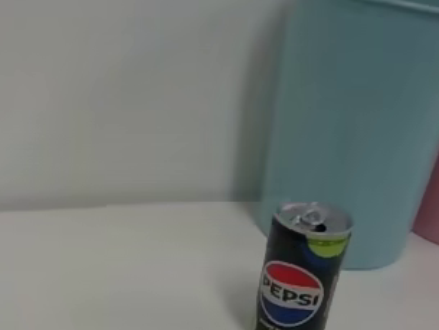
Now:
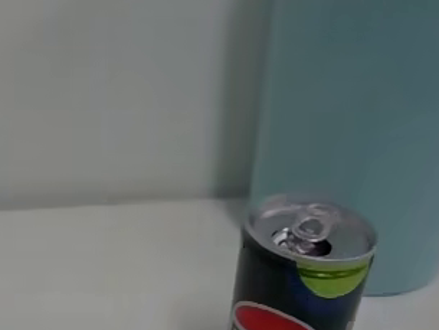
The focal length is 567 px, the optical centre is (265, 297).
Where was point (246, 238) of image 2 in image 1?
[274, 221]
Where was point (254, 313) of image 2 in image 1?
[278, 268]
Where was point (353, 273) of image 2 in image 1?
[338, 242]
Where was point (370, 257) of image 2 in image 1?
[349, 233]
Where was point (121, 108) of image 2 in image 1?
[168, 131]
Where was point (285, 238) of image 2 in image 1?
[298, 222]
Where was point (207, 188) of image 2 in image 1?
[228, 190]
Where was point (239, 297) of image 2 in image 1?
[269, 258]
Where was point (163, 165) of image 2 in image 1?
[196, 172]
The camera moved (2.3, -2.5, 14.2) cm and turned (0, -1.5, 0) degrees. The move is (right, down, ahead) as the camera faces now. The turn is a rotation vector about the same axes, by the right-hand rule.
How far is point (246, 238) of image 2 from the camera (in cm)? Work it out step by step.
Same point in image 1: (274, 221)
Lens distortion: small
Corrected for the turn = (274, 221) rotated by (0, 1.5, 0) degrees = (289, 221)
Disparity in x = 289 - 246 = 43 px
Pixels from centre = 289 - 265 = 24 px
Depth = (focal length · move right - pixels from centre · move ahead) / disparity = (567 · 2.3 - 24 · 14.2) / 43 = (1304.1 - 340.8) / 43 = 963.3 / 43 = 22.4 cm
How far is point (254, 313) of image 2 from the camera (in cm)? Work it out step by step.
Same point in image 1: (278, 268)
Lens distortion: small
Corrected for the turn = (278, 268) rotated by (0, 1.5, 0) degrees = (293, 268)
Disparity in y = 268 - 313 = -45 px
Pixels from centre = 268 - 297 = -29 px
Depth = (focal length · move down - pixels from centre · move ahead) / disparity = (567 · (-2.5) - (-29) · 14.2) / (-45) = (-1417.5 - (-411.8)) / (-45) = -1005.7 / (-45) = 22.3 cm
